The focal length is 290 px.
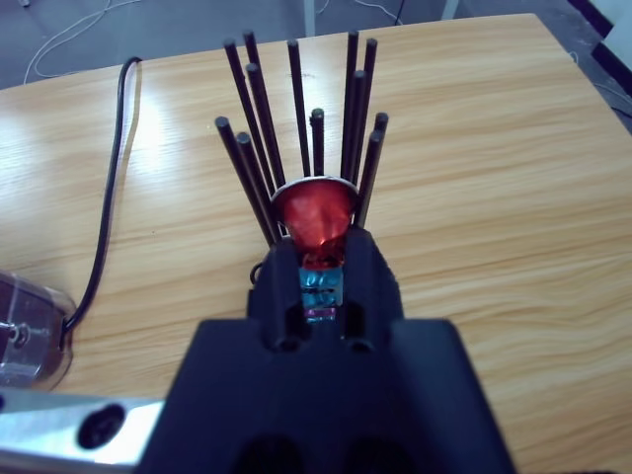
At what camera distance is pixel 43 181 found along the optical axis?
1.051 ft

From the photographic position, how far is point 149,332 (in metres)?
0.25

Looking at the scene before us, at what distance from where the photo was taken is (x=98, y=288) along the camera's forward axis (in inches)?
10.61

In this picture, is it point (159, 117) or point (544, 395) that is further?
point (159, 117)

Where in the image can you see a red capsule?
(313, 211)

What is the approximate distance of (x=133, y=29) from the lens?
1706 millimetres

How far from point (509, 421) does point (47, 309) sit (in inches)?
14.76

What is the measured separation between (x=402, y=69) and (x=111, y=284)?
419 millimetres

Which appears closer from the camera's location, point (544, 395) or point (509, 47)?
point (544, 395)

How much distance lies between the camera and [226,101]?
0.36 m

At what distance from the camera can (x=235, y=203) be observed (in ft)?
1.00

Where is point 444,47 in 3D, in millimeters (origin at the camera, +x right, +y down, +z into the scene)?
(166, -279, 400)

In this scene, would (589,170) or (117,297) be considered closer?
(117,297)

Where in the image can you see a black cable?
(112,177)

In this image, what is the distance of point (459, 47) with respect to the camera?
399 mm

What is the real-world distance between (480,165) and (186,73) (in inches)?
15.23

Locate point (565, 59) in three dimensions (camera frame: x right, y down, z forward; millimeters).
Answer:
(332, -263, 391)

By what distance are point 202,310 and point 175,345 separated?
0.115ft

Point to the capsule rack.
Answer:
(302, 120)

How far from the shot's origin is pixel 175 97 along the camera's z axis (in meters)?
0.37
